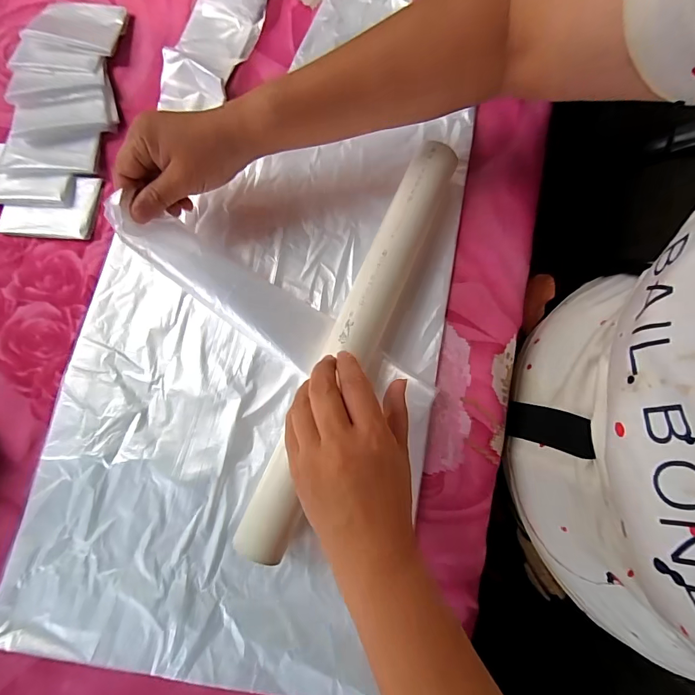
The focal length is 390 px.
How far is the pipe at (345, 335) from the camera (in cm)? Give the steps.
Endpoints: (441, 143), (252, 561)
True size ≈ 36.8 cm
Apparent size = √((441 - 252)² + (561 - 143)²) = 459 px
Distance from the camera = focal length × true size / apparent size = 390 × 36.8 / 459 = 31.3 cm
